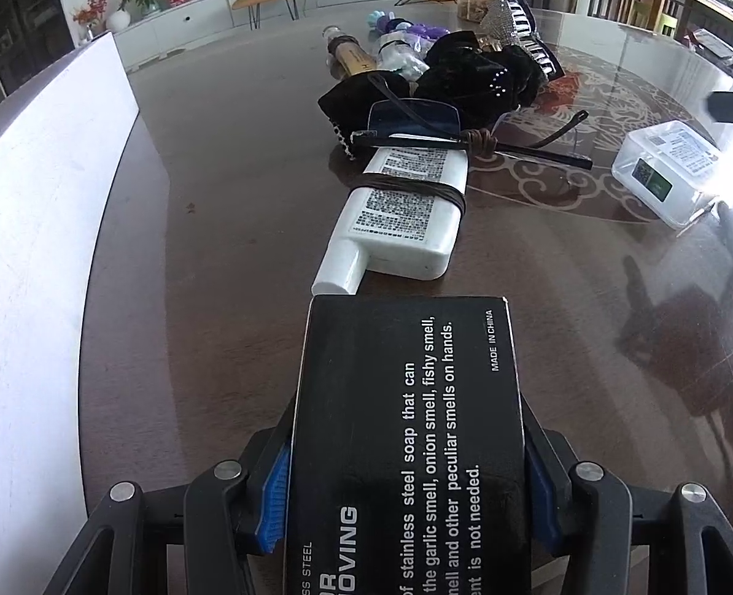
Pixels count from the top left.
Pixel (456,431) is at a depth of 3.5 inches.
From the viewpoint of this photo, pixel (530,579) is 2.5 inches away.
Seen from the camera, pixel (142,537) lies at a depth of 2.2 inches.
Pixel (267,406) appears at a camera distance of 5.3 inches.
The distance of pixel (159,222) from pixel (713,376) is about 12.0 inches.
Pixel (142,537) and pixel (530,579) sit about 3.4 inches from each other.
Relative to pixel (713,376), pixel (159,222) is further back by 3.4 inches.
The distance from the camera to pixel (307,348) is 4.2 inches.
